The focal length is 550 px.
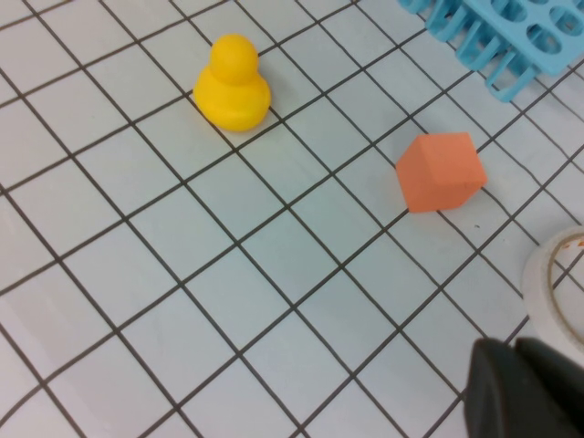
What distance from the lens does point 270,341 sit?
11.92 inches

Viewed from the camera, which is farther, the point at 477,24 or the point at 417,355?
the point at 477,24

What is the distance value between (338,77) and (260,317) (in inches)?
7.45

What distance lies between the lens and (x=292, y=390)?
294 millimetres

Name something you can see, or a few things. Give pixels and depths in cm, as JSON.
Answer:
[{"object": "orange cube", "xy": [439, 172], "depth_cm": 33.1}]

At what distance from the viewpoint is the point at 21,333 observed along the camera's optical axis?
0.278 m

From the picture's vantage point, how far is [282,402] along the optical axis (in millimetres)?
291

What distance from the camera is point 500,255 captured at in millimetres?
361

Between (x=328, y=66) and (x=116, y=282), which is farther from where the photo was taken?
(x=328, y=66)

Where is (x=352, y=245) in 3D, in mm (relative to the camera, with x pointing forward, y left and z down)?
(340, -42, 12)

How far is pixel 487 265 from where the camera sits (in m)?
0.356

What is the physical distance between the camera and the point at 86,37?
0.360m

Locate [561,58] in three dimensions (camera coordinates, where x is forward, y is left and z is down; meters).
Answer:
(0.383, -0.191, -0.115)

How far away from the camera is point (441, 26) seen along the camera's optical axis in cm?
43.9

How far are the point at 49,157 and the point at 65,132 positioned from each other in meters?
0.019

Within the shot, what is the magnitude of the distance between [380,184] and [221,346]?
150mm

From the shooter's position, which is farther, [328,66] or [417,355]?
[328,66]

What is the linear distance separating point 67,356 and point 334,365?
13.9 cm
